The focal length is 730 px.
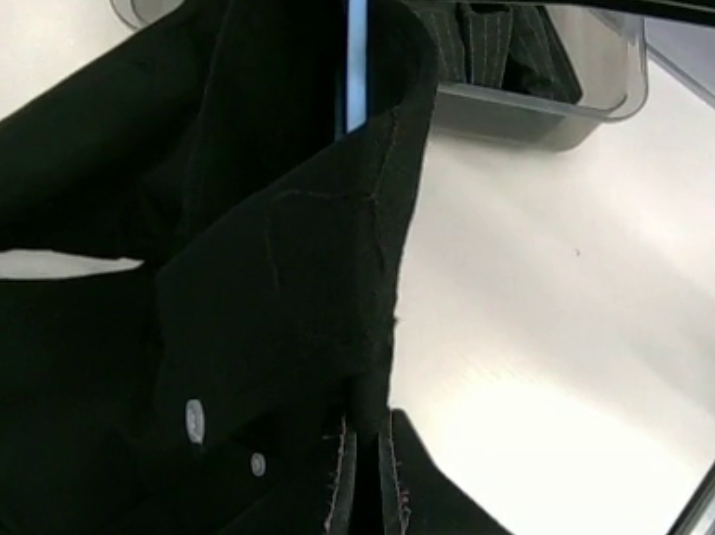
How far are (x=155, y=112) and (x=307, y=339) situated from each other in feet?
1.150

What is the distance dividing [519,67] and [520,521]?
0.357 meters

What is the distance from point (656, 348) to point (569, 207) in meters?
0.142

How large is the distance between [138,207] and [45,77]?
0.656ft

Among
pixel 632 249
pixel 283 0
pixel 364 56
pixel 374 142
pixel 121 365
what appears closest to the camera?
pixel 374 142

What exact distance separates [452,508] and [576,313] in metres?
0.524

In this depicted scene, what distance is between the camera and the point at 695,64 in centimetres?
73.8

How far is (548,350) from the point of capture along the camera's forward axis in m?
0.566

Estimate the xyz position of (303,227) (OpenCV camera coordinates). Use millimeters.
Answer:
(-10, -7, 134)

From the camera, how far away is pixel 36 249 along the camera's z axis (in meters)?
0.528

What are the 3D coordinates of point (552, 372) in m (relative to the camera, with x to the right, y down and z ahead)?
(0.153, 0.082, 0.558)

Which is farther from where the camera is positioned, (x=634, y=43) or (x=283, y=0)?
(x=634, y=43)

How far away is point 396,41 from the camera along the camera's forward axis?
0.151 metres

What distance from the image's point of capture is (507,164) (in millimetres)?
644

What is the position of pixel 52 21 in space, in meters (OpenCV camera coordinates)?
(-0.261, -0.210, 0.647)

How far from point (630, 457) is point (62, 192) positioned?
0.442 metres

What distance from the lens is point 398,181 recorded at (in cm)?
13.1

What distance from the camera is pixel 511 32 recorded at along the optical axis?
59.2 centimetres

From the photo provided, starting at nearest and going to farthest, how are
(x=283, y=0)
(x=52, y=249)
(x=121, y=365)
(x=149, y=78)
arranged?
(x=283, y=0) → (x=149, y=78) → (x=121, y=365) → (x=52, y=249)

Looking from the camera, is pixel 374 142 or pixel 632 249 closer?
pixel 374 142

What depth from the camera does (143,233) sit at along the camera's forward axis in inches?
20.17

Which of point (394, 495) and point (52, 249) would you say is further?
point (52, 249)

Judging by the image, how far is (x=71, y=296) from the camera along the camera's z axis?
0.507 meters
